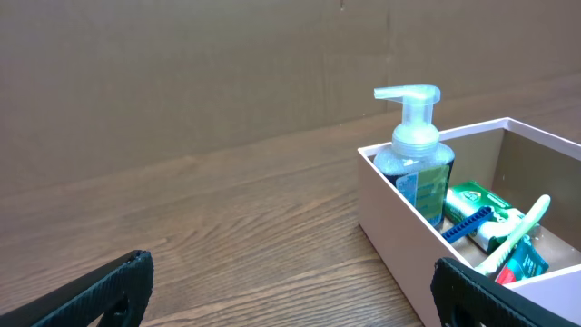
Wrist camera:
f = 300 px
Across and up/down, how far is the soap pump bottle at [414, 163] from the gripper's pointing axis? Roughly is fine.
The in-plane displacement from the gripper axis to the soap pump bottle at [414, 163] amounts to 12 cm to the right and 5 cm down.

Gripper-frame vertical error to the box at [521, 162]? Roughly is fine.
The up/down offset of the box at [521, 162] from the tool axis, in gripper coordinates, is 7 cm down.

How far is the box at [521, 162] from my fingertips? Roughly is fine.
The gap between the jaw tips and the box at [521, 162] is about 35 cm.

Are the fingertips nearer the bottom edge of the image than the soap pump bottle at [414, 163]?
Yes.

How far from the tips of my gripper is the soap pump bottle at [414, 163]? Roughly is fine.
The soap pump bottle at [414, 163] lies roughly 22 cm from the fingertips.

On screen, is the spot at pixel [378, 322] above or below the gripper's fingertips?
The spot at pixel [378, 322] appears below the gripper's fingertips in the photo.

